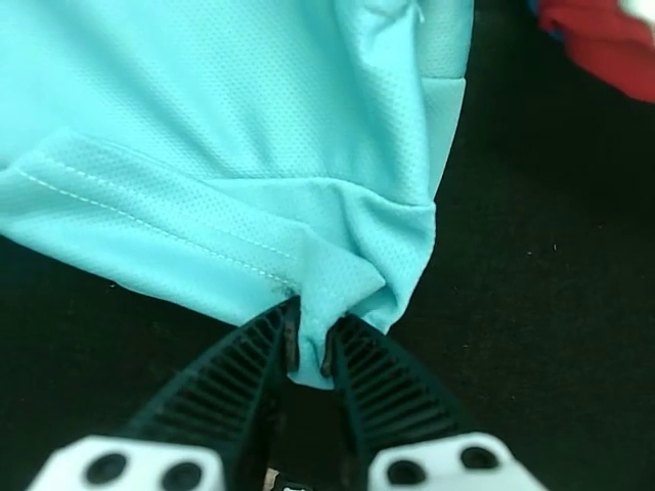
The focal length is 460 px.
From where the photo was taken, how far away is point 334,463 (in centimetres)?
21.7

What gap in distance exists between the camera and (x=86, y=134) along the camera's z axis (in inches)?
5.75

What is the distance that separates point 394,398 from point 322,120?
0.293 feet

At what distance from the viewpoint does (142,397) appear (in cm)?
20.8

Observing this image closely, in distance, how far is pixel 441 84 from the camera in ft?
0.49

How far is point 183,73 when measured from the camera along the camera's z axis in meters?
0.14

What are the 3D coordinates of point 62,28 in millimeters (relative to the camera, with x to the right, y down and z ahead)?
(-77, -63, 139)

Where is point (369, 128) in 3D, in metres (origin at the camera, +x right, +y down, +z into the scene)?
(0.014, -0.034, 0.140)

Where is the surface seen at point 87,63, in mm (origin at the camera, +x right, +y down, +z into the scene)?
(-72, -54, 143)

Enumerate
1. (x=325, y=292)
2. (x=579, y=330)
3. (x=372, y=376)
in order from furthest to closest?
(x=579, y=330)
(x=325, y=292)
(x=372, y=376)

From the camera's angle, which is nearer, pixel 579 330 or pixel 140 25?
pixel 140 25

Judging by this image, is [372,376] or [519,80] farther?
[519,80]

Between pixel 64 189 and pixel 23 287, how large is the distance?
7.0 centimetres

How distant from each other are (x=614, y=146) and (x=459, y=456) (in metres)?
0.14

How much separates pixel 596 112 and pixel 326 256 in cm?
10.5

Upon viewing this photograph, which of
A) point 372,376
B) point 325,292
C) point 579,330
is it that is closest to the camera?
point 372,376

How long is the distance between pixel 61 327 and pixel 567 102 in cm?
21.3

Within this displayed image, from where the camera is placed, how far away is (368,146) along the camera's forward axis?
0.14m

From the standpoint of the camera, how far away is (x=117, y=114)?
0.483ft

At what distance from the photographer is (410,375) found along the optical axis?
10.0 centimetres

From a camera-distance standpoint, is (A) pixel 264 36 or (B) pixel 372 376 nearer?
(B) pixel 372 376

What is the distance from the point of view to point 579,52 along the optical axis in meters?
0.12
